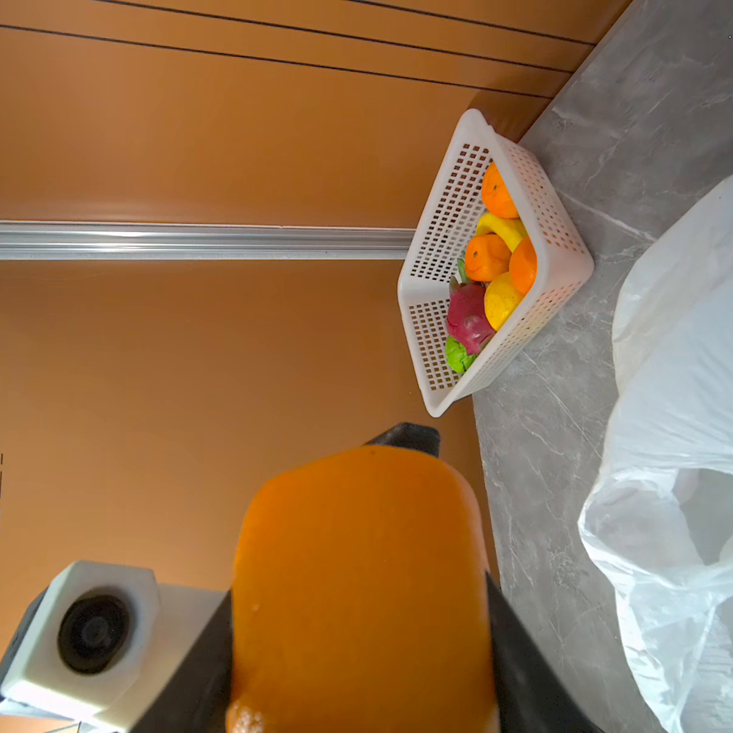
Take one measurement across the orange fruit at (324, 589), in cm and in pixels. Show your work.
Actual size ~ 4.3 cm
Edges: (232, 589), (485, 589)
Size in the image = 485 - 232 = 253 px
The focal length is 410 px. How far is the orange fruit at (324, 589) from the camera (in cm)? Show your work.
Depth = focal length * actual size / size in the image = 410 * 4.3 / 253 = 7.0 cm
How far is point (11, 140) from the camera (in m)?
0.50
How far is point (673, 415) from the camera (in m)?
0.15
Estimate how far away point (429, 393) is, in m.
0.69
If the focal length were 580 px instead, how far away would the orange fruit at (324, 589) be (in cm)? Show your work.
Depth = focal length * actual size / size in the image = 580 * 4.3 / 253 = 9.9 cm
